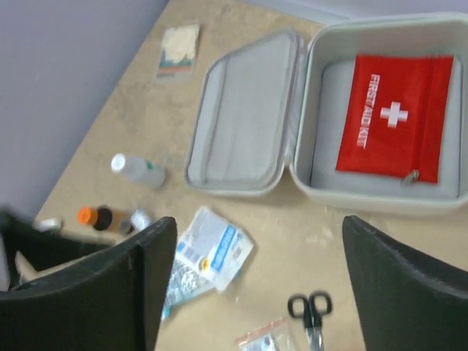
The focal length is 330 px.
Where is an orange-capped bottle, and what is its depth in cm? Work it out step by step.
Location: (108, 219)
Opposite edges: (77, 214), (131, 222)
Size in the image = √((131 − 77)² + (222 − 214)²) = 55 px
Real size ≈ 8.7 cm
Depth = focal length × real size ÷ size in the image = 330 × 8.7 ÷ 55 = 52.2 cm
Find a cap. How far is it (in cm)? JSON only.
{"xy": [87, 214], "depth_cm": 52.3}
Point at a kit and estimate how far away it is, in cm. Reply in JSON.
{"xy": [271, 118], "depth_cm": 46.6}
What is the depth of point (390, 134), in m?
0.463
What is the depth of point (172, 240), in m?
0.138
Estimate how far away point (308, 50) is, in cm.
47.7
